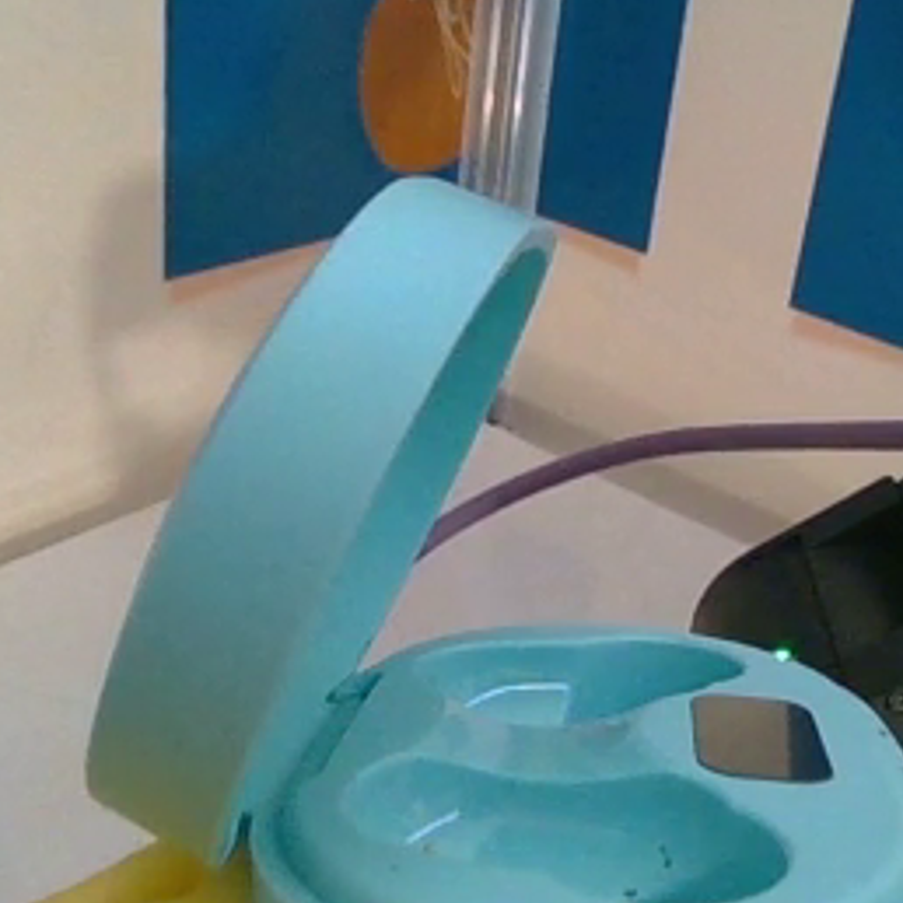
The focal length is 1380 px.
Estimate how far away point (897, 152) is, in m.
0.81
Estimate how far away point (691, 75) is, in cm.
87.7
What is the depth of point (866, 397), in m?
0.86
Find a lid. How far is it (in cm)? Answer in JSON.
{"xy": [295, 526], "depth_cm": 7.2}
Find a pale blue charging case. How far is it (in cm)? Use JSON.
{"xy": [600, 887], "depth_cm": 7.4}
